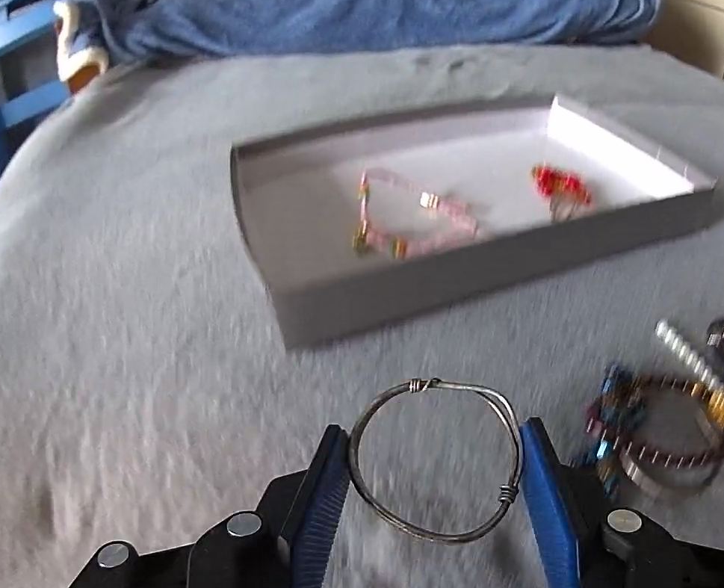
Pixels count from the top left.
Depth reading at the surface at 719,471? 12.9 cm
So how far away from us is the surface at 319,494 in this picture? 8.8 cm
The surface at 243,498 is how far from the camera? 15.2 cm
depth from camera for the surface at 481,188 30.5 cm
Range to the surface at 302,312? 18.8 cm
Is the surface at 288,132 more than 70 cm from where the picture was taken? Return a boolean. false
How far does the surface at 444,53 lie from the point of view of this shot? 74.4 cm
